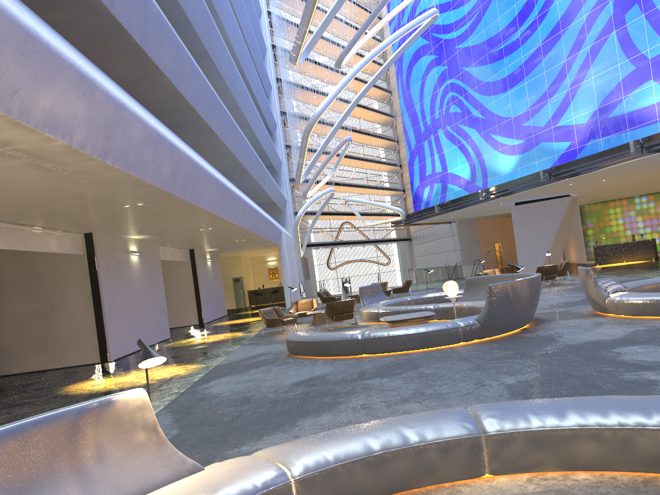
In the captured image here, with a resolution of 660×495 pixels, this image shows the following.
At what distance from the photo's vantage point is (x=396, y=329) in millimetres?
10122

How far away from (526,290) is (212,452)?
706 centimetres

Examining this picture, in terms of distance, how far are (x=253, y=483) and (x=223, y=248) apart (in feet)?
84.3

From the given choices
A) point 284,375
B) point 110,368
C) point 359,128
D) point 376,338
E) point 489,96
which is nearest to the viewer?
point 284,375

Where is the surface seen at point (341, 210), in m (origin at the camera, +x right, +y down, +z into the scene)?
(1.03, -4.88, 49.25)

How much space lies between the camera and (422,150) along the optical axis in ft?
126

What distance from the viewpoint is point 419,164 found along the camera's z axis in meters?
39.1

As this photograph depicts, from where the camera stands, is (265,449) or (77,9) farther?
(77,9)

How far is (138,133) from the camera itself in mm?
8505

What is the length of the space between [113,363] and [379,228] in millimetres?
41671

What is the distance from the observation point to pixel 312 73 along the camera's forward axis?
50.5 meters

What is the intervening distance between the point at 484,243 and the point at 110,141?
4106 centimetres

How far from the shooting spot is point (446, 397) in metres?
6.42

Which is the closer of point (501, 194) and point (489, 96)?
point (501, 194)

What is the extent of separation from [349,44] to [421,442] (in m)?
19.0

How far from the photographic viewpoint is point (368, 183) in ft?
176

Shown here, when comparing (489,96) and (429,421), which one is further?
(489,96)

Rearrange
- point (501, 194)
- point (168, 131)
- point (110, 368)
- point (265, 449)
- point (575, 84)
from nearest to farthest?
point (265, 449)
point (168, 131)
point (110, 368)
point (575, 84)
point (501, 194)

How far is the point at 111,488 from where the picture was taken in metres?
3.33

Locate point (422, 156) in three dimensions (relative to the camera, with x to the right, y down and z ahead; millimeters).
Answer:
(6235, -7464, 38510)

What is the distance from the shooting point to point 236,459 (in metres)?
3.80

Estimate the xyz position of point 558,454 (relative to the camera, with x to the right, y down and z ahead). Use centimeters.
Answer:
(152, 125, 381)

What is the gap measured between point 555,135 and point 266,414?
23420mm
